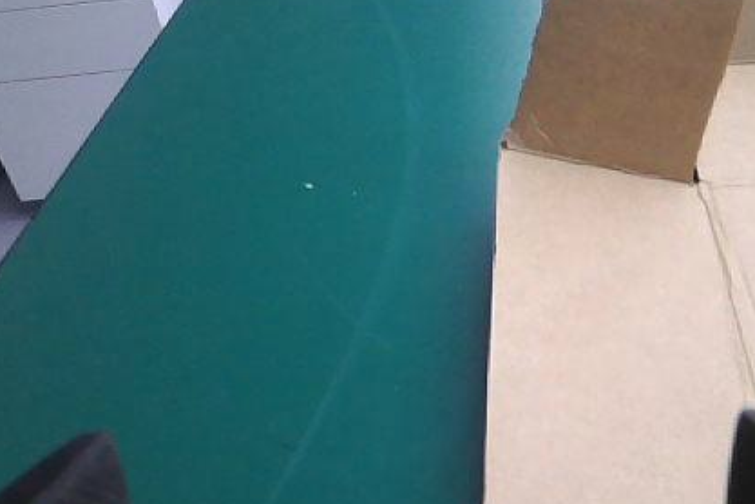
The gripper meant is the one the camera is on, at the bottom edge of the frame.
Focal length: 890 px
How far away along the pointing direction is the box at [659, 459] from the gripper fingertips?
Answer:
Approximately 17.3 centimeters.
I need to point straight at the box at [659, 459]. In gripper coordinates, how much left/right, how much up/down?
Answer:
8.7 centimeters to the right / 11.2 centimeters down.
